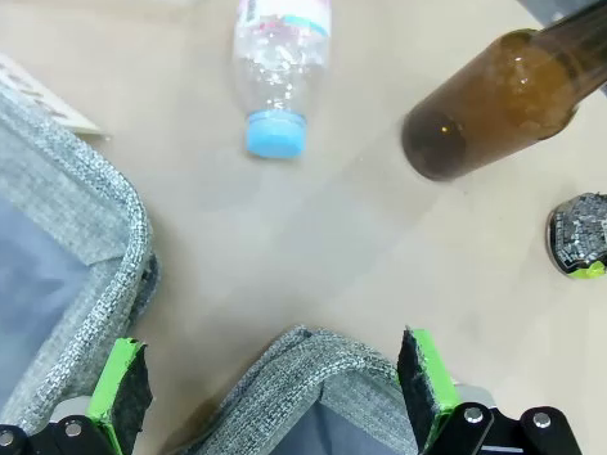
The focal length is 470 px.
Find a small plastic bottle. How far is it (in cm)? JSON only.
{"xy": [284, 46], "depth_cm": 23.8}
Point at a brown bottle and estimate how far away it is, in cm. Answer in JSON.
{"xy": [517, 90], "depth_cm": 18.0}
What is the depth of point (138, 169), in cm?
26.1
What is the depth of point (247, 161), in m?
0.27
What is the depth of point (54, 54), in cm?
26.1
